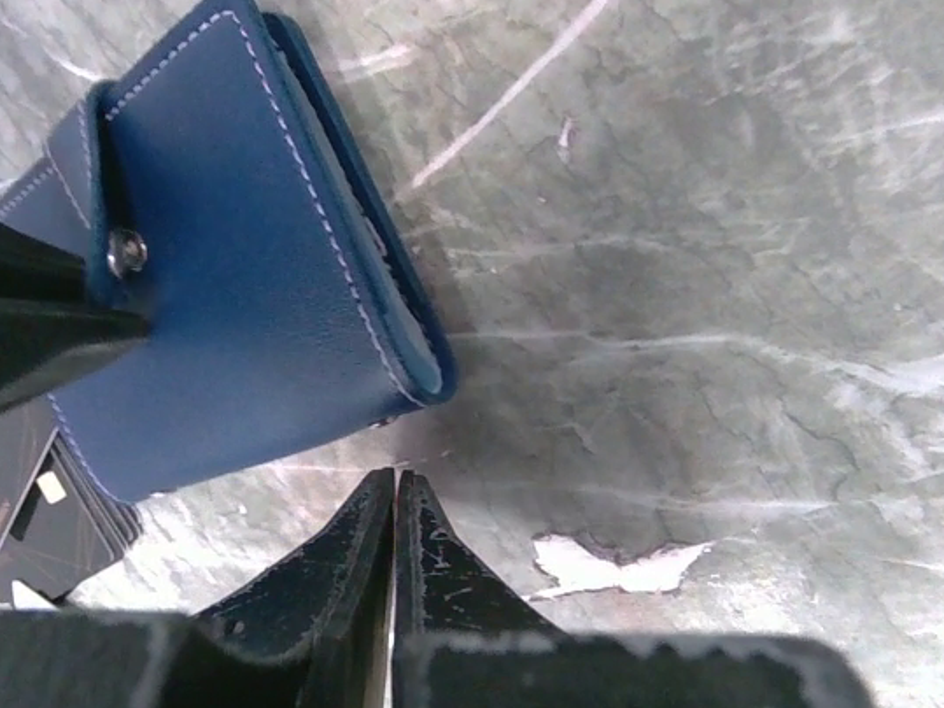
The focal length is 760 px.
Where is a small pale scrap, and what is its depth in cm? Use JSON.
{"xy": [582, 572], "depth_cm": 14.4}
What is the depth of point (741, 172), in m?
0.106
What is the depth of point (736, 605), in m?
0.130
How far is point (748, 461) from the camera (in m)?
0.120
